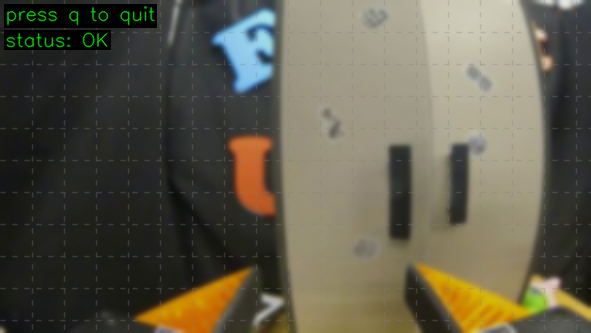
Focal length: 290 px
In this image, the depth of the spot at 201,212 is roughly 108.9 centimeters.
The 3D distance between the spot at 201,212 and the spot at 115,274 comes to 45.7 centimeters.
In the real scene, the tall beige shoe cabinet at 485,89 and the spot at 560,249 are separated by 100.8 centimeters, point to point.
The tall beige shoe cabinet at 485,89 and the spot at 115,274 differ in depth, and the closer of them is the tall beige shoe cabinet at 485,89.
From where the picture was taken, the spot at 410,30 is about 36.8 centimeters away.
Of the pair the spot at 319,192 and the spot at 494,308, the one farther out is the spot at 319,192.
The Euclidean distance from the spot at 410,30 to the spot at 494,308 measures 42.7 centimeters.
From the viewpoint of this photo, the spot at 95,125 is 77.6 centimeters away.
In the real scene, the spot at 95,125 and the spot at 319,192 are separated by 80.1 centimeters, point to point.
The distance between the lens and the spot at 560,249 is 75.2 centimeters.
